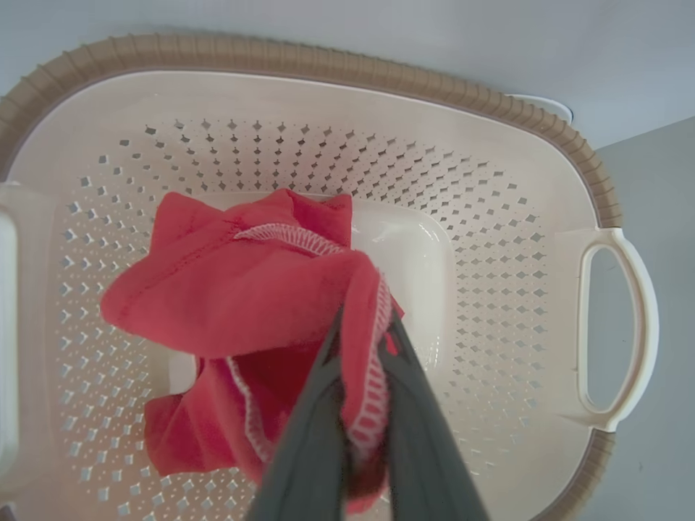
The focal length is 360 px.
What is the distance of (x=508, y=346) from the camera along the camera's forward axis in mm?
205

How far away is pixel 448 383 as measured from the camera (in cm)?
23.6

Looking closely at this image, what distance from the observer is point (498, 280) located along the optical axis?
214 millimetres

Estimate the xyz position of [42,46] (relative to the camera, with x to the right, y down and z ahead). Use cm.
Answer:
(-13.0, -9.2, 15.3)

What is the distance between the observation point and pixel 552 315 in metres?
0.183

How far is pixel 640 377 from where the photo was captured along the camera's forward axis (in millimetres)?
137

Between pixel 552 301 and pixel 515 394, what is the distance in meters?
0.060

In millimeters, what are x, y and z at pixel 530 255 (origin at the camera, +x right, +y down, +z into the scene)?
(106, -3, 196)

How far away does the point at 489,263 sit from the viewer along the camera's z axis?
0.722 feet

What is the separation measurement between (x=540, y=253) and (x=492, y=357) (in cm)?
7.1

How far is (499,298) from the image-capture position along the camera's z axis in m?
0.213

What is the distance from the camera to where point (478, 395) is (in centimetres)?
21.6

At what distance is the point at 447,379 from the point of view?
0.781 feet

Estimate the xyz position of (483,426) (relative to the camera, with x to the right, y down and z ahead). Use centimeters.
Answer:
(8.5, 10.3, 20.6)
